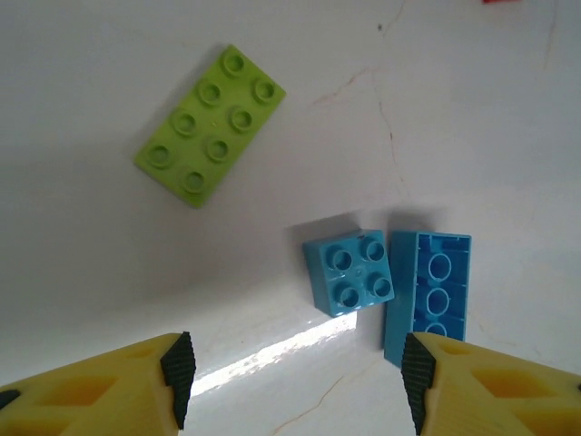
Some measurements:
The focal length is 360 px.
Query: to avoid bumping into the flat green brick at (211, 125), should the gripper go left or right?
Result: Right
Query: Versus the square light blue brick at (349, 272), is the flat green brick at (211, 125) further right or further left in the image?
Result: Left
Query: Answer left or right: which side of the hand is the long light blue brick at (429, 291) on in the photo?
Result: Right
Query: Can you tell me whether moving the gripper 1 inch forward would leave its fingertips short of the long light blue brick at (429, 291)?
Result: Yes
Query: Vertically in the frame, which direction is the square light blue brick at (349, 272) from the flat green brick at (211, 125): down or up?
Result: Down
